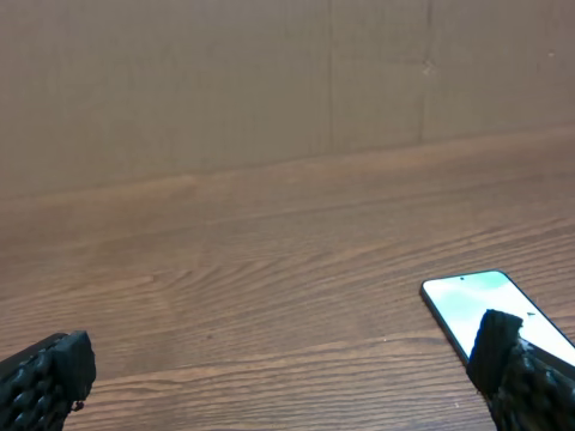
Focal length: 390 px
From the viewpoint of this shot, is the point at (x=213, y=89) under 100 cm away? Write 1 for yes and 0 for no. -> 1
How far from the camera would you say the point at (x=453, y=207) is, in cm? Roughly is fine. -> 46
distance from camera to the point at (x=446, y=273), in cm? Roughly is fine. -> 36
